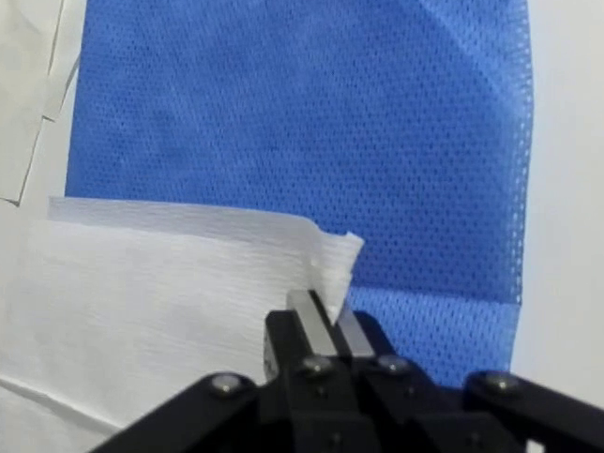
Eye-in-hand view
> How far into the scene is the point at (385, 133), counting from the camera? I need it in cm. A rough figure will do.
about 32 cm
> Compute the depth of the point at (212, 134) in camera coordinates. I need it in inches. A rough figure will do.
about 14 in
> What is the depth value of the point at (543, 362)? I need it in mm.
about 264 mm
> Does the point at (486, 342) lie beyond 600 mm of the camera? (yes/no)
no
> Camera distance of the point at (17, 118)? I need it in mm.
about 423 mm
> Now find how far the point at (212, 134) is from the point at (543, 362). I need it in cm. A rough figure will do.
about 20 cm
